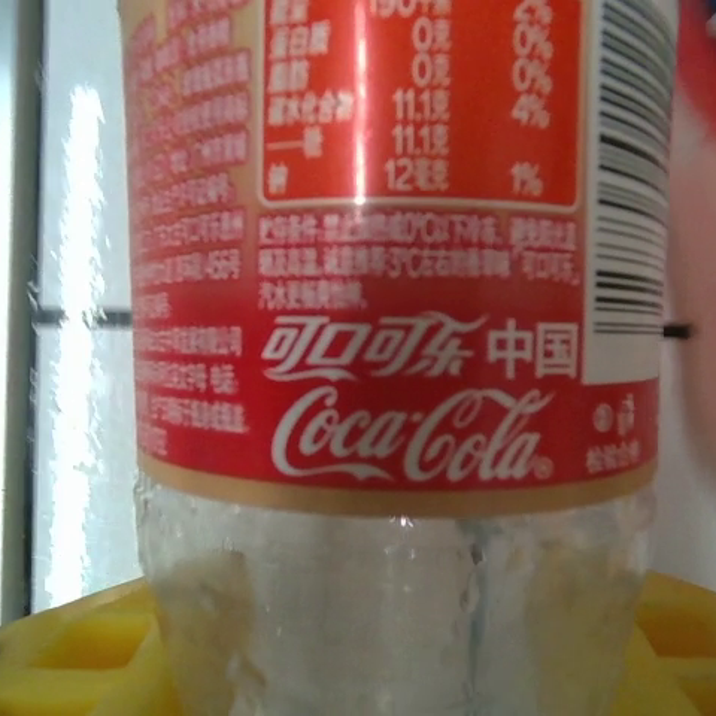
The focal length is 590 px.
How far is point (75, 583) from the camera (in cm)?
12.6
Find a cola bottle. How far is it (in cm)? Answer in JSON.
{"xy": [399, 200], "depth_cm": 5.2}
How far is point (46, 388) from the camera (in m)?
0.125
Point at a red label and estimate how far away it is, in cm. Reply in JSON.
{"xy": [390, 319], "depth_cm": 5.3}
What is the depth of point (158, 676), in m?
0.059
